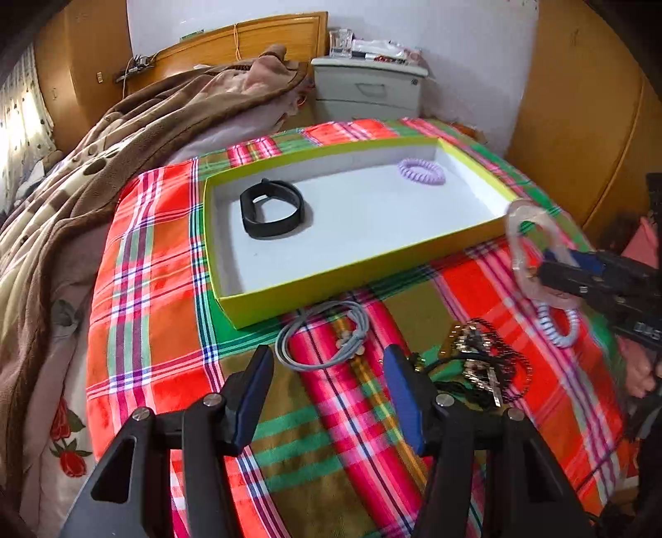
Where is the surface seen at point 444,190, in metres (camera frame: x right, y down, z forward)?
(0.127, -0.102, 0.242)

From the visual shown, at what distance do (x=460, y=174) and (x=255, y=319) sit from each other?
27.4cm

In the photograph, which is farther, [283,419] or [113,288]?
[113,288]

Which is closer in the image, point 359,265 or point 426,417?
point 426,417

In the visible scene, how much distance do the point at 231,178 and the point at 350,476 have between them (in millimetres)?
252

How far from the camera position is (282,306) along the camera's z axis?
0.150 meters

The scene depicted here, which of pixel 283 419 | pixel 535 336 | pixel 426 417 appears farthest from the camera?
pixel 535 336

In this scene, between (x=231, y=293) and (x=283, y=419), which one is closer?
(x=283, y=419)

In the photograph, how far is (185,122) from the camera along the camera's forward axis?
0.409 metres

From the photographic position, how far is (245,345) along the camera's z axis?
145mm

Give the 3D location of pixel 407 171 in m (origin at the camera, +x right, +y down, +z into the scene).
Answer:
(0.090, -0.127, 0.256)

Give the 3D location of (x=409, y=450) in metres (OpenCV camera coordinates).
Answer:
(0.044, 0.089, 0.111)

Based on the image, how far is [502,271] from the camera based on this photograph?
18.1 cm

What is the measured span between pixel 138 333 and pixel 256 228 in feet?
0.399

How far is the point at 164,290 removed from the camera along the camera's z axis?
0.168 metres

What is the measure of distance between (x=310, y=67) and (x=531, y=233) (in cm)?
90.7

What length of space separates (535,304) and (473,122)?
4.357 feet

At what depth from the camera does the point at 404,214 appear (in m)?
0.215

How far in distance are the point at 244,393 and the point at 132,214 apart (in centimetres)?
27.9

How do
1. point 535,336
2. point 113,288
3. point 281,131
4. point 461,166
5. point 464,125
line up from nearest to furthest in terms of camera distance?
point 535,336, point 113,288, point 461,166, point 281,131, point 464,125

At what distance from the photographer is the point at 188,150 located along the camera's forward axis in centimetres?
39.4

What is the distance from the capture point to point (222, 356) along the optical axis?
0.140m

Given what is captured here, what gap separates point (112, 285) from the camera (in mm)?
170
